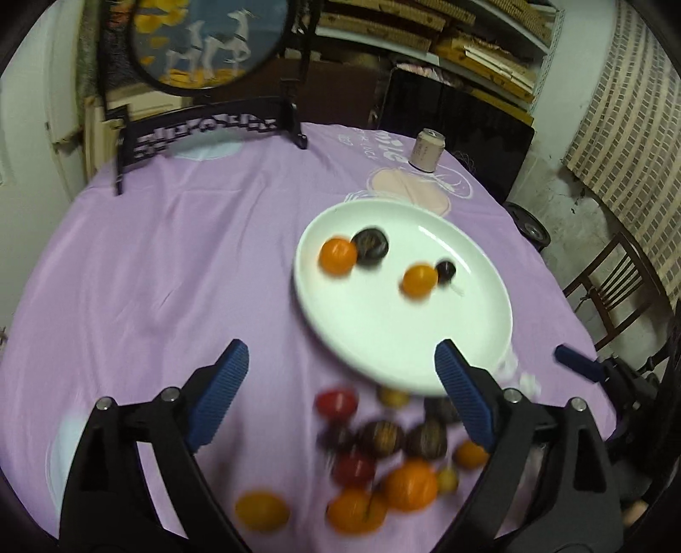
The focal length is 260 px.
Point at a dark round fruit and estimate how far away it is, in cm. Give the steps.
Location: (370, 243)
Edge pixels: (366, 228), (375, 264)
Apparent span = √((375 - 366)² + (264 - 228)²) = 37 px
True span ≈ 4.1 cm
Depth = focal length × true span / apparent span = 260 × 4.1 / 37 = 28.8 cm
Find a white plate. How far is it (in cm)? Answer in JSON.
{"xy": [386, 334], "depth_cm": 24.2}
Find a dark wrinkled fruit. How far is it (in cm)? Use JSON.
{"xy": [426, 440], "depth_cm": 16.5}
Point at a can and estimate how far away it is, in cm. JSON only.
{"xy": [429, 146], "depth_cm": 49.3}
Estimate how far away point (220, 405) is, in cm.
8.0
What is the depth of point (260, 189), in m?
0.358
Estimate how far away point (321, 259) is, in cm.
26.5
